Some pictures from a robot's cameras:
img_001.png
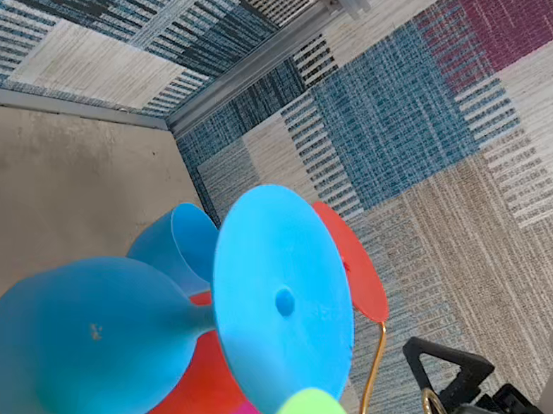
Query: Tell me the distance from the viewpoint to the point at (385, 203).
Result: 77.7 cm
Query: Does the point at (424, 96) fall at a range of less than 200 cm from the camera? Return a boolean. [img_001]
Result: true
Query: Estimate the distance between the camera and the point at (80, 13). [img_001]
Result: 55.2 cm
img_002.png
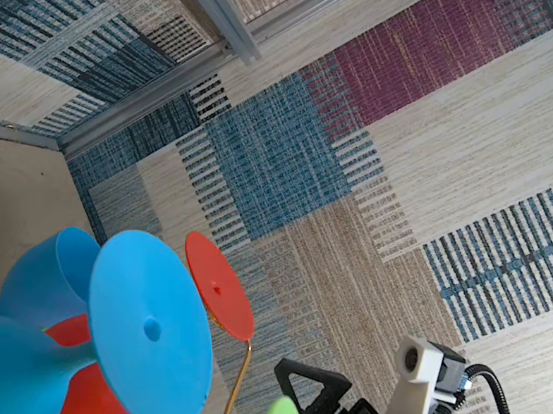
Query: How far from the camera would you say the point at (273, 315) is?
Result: 82.1 cm
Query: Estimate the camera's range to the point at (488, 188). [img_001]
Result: 71.3 cm
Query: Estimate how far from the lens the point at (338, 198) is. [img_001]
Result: 80.8 cm
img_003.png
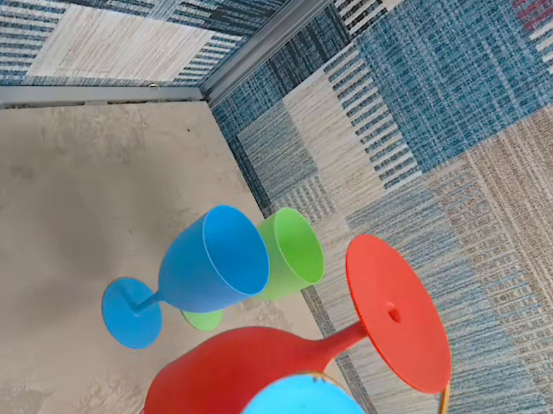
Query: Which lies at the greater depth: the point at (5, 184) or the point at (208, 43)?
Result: the point at (208, 43)
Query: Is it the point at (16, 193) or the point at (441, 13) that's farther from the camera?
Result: the point at (441, 13)
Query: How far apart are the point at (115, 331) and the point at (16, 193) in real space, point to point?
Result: 16.3 cm
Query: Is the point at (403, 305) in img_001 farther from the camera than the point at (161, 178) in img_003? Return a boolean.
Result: true
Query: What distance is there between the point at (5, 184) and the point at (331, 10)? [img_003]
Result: 51.7 cm
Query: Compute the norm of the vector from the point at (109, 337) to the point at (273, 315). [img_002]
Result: 68.1 cm
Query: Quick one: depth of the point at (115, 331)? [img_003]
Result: 48.1 cm
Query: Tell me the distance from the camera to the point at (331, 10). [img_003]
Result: 74.1 cm
